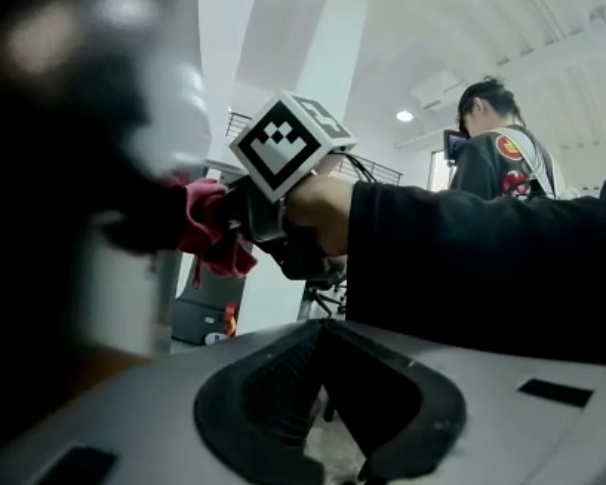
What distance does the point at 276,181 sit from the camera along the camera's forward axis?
0.167 metres

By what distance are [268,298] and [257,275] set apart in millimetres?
105

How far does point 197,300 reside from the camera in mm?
1186

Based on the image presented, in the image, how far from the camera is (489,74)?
1.227m

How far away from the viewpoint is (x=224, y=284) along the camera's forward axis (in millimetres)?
1225

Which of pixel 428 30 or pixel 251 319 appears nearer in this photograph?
pixel 251 319

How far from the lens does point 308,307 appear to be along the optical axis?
92.82 inches

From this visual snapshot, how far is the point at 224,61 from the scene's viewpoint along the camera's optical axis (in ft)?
7.210

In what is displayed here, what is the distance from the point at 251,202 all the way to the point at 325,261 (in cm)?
8.9

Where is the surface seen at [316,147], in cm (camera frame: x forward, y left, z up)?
(15.3, -0.9, 6.9)

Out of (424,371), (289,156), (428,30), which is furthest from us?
(428,30)

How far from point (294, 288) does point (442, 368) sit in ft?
2.713

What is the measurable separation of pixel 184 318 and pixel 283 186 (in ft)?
4.215

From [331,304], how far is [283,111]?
267.7cm

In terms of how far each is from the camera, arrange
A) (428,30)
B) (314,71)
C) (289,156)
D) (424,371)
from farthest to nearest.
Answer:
(428,30) → (314,71) → (289,156) → (424,371)

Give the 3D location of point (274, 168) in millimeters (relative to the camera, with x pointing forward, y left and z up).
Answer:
(165, 22, 57)

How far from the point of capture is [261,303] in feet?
2.791

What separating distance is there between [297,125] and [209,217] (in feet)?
0.449

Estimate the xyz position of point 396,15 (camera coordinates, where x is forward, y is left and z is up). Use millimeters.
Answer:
(973, -617, 1516)

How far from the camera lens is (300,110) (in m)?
0.150

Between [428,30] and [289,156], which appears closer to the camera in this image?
[289,156]

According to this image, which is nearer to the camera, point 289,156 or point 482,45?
point 289,156

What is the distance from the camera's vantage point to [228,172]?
1.174 metres
